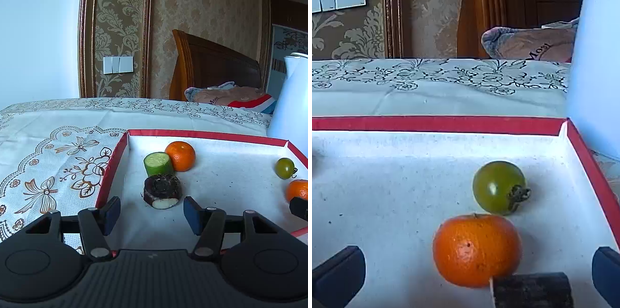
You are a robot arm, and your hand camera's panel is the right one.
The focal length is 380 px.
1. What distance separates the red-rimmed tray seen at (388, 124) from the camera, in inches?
11.7 inches.
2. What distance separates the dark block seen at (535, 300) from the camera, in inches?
5.7 inches.
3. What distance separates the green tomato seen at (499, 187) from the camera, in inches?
9.0 inches.
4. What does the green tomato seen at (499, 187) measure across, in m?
0.034 metres.
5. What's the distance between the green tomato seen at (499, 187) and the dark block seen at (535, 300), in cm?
9.3 centimetres.
